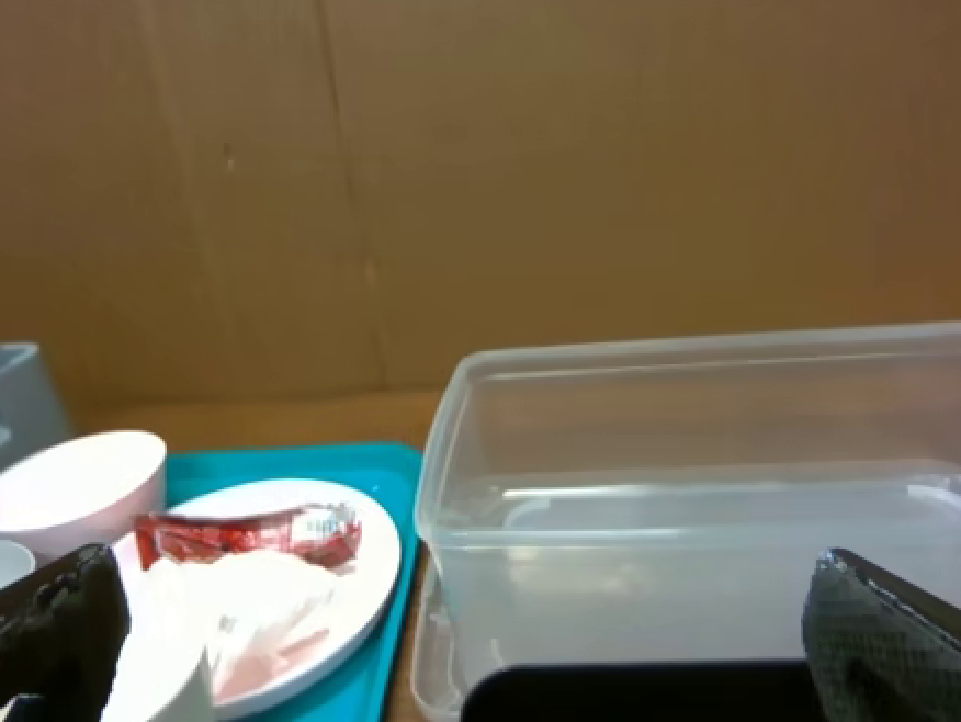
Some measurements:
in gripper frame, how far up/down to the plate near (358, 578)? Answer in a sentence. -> Move 229 millimeters down.
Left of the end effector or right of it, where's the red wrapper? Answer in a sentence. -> Pretty sure it's left.
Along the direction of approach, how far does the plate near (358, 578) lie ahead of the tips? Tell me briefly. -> Approximately 237 millimeters.
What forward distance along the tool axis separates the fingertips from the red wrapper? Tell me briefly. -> Around 265 millimeters to go.
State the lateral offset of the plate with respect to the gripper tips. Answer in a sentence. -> It comes to 60 millimeters left.
